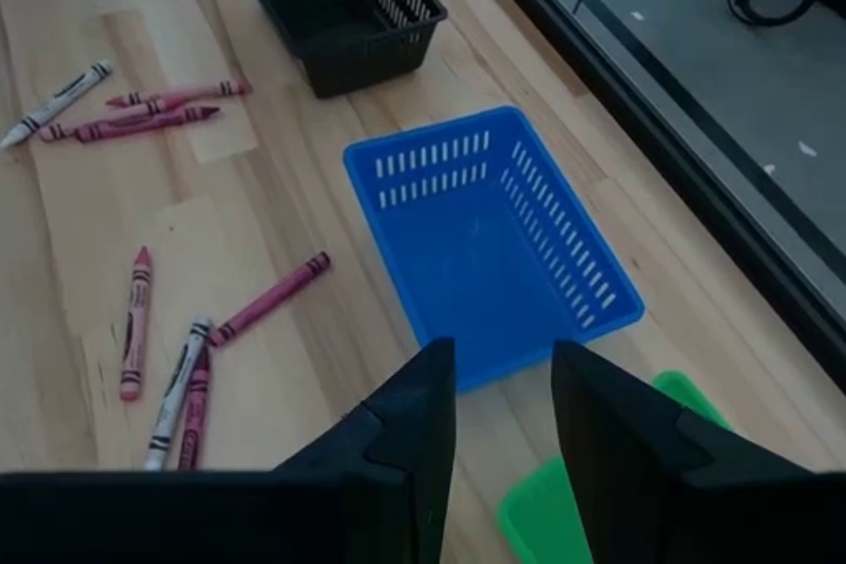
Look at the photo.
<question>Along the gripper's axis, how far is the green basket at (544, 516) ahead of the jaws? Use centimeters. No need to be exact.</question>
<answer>9 centimeters</answer>
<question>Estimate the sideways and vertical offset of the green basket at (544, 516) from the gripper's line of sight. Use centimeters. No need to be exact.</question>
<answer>right 3 centimeters / down 13 centimeters</answer>
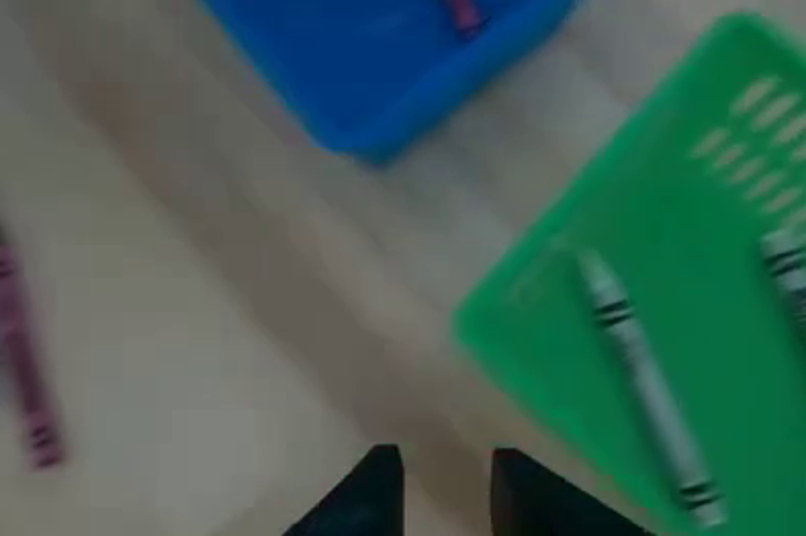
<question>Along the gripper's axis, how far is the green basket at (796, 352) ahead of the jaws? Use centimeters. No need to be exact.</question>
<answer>10 centimeters</answer>
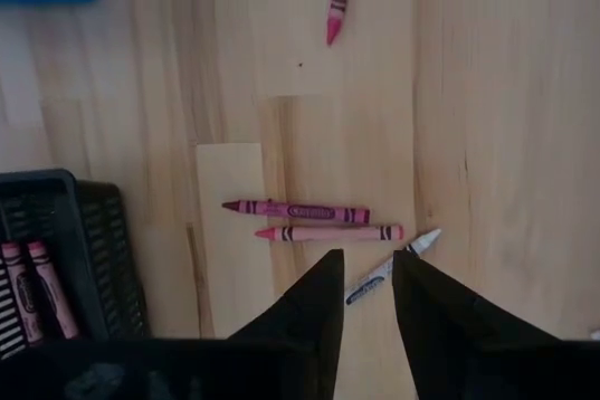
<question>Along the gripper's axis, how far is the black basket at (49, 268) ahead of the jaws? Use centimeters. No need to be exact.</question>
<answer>11 centimeters</answer>
